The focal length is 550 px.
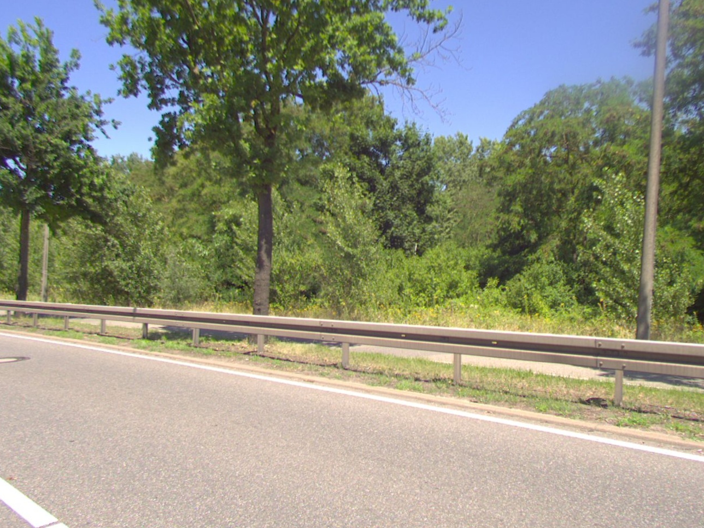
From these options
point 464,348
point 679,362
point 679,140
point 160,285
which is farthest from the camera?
point 160,285

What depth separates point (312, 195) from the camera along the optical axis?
28683mm

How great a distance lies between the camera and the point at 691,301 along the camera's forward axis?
12.2 m

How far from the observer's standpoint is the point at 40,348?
11596mm

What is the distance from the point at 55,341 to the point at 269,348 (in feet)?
19.2

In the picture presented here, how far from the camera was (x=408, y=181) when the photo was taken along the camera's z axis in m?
29.1

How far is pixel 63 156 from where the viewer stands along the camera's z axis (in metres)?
17.7

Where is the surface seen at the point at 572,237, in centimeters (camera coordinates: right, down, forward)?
(872, -102, 2128)

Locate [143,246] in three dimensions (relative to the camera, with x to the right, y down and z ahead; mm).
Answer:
(-9354, -762, 24873)

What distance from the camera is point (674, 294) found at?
11.7m

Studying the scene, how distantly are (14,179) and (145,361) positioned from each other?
504 inches

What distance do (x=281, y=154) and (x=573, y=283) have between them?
541 inches

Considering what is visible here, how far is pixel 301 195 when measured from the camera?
28.7 metres

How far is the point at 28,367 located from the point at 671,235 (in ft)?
49.9

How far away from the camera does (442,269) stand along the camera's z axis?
2091 cm

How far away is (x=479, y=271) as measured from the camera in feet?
75.4

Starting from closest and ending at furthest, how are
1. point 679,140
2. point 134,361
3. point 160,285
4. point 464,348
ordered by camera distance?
point 464,348 < point 134,361 < point 679,140 < point 160,285

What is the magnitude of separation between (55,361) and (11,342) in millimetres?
4367

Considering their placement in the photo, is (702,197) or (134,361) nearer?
(134,361)

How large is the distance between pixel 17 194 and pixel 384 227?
15577mm

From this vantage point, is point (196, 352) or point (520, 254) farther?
point (520, 254)

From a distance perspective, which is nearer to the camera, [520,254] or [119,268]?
[119,268]

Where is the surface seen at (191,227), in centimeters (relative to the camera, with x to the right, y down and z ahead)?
(-966, -216, 3330)
